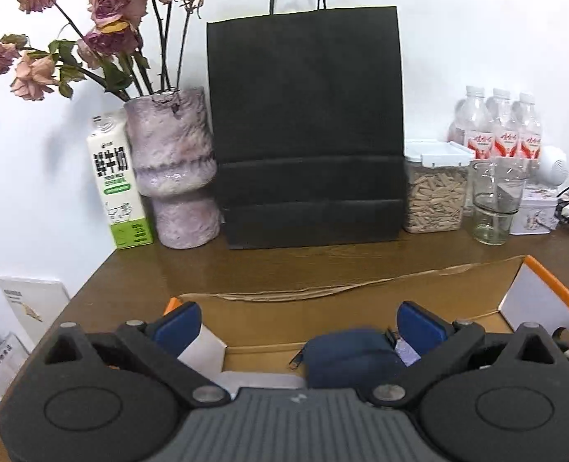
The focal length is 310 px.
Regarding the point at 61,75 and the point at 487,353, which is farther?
the point at 61,75

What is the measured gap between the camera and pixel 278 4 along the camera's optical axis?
401mm

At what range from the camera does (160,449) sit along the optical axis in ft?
0.135

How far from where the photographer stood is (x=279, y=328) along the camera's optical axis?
0.264 meters

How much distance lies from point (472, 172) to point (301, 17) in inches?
13.22

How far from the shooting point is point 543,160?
424mm

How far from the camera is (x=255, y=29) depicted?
0.341 m

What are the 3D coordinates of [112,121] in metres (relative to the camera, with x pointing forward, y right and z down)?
(0.428, -0.286, -0.178)

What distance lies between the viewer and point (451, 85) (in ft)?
1.427

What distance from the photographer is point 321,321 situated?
10.24 inches

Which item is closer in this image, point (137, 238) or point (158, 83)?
point (158, 83)

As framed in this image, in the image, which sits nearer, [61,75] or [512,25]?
[61,75]

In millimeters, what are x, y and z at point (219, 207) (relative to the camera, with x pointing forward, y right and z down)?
(505, -108, -39)

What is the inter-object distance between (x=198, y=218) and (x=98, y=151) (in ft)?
0.679

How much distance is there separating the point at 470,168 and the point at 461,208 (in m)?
0.064

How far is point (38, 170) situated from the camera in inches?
22.13

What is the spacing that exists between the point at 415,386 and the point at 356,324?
0.691ft

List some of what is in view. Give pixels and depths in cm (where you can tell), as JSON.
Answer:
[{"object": "empty glass", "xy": [494, 207]}, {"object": "milk carton", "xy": [119, 187], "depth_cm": 45.9}, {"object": "black paper bag", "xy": [307, 129], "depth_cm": 39.0}, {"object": "dark blue pouch", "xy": [344, 358]}, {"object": "open cardboard box", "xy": [344, 314], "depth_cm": 25.7}]
